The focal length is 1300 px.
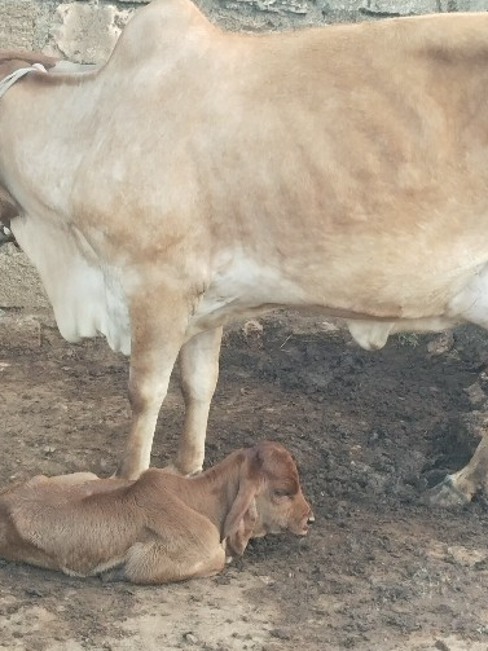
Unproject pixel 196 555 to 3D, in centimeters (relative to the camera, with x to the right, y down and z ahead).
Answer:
(-16, 76, 427)

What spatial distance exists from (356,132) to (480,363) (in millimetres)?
2730

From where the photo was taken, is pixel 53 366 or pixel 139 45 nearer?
pixel 139 45

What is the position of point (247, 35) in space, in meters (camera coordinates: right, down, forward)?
(0.01, -1.10, 4.96)

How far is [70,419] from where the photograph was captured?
616 centimetres

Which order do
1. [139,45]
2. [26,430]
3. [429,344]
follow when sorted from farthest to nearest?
[429,344], [26,430], [139,45]

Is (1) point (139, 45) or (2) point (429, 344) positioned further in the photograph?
(2) point (429, 344)

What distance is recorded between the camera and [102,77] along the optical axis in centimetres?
498

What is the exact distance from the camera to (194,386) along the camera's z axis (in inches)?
210

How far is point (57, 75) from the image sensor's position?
5109 millimetres

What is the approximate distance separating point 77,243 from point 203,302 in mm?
599

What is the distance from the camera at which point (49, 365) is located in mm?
6962

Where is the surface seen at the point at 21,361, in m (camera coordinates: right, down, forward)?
(-1.20, 0.20, 7.00)

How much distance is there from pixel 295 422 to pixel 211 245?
1690mm

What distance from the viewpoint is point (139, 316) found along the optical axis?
4.73 m

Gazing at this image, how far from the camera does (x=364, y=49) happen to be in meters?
4.68

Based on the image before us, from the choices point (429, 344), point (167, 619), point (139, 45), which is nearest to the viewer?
point (167, 619)

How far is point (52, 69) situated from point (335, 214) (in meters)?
1.46

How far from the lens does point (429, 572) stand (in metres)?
4.49

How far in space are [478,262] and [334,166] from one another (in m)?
0.63

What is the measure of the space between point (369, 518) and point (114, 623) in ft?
4.35

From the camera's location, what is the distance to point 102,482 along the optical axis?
14.8 ft

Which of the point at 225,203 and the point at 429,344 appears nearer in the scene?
the point at 225,203
